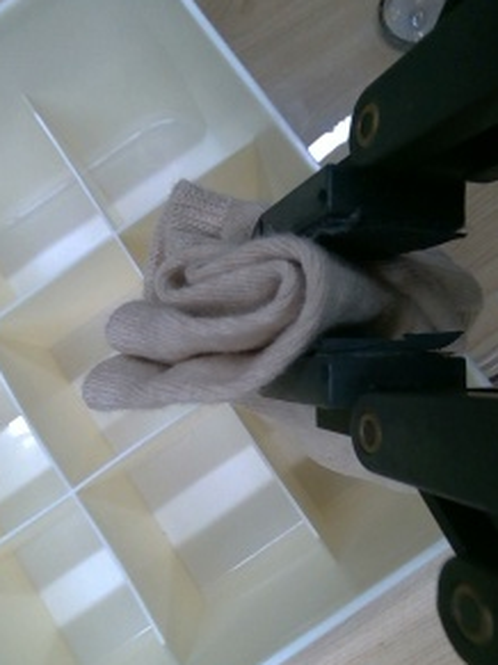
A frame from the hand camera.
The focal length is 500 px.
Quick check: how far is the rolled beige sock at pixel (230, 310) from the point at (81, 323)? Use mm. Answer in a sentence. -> From the rolled beige sock at pixel (230, 310) to the point at (81, 323) it is 145 mm.
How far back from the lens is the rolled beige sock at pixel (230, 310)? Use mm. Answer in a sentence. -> The range from the camera to the rolled beige sock at pixel (230, 310) is 85 mm.
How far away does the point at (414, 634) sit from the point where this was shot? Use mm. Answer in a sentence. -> Along the camera's viewing axis, the point at (414, 634) is 187 mm out.
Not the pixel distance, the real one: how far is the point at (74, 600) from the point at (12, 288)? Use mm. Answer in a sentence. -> The point at (12, 288) lies at a distance from the point at (74, 600) of about 135 mm.
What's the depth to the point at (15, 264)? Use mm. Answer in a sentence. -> Relative to the camera, the point at (15, 264) sits at a depth of 222 mm.
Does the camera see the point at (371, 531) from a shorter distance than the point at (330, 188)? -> No
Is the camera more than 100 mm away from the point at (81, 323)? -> Yes
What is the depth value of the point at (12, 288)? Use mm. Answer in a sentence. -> In camera coordinates, the point at (12, 288) has a depth of 221 mm.
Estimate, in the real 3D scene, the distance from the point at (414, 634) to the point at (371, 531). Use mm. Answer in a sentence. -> The actual distance between the point at (414, 634) and the point at (371, 531) is close to 73 mm.
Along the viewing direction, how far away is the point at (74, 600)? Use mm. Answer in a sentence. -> From where the picture was taken, the point at (74, 600) is about 199 mm away.
